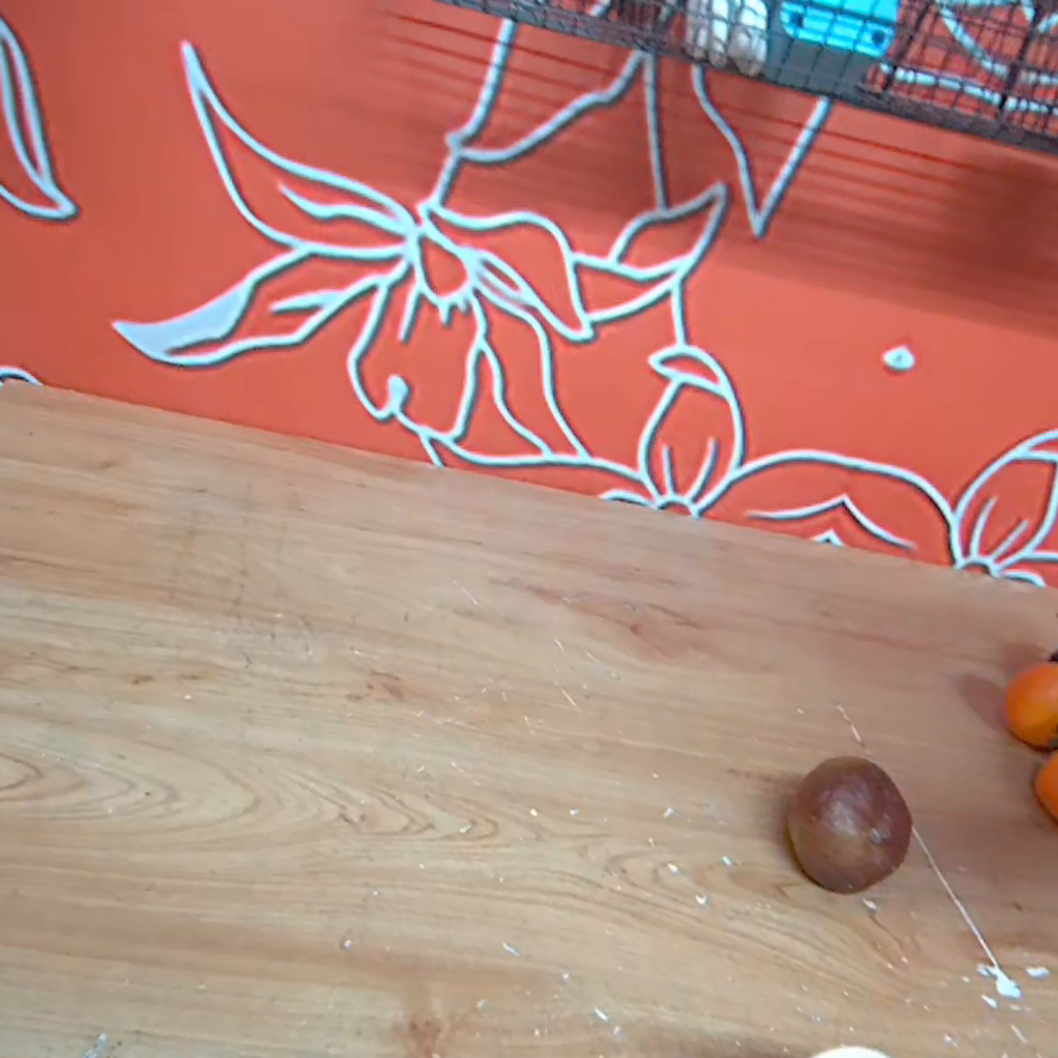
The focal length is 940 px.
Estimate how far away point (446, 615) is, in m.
0.524
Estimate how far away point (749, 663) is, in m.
0.547
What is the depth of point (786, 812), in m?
0.416
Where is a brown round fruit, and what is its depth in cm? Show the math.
Pixel: (846, 811)
Opposite edges: (793, 851), (901, 796)
Size in pixels = √((901 - 793)² + (851 - 796)²) = 121 px
True size ≈ 5.0 cm
Depth = focal length · true size / size in pixels = 940 · 5.0 / 121 = 38.8 cm
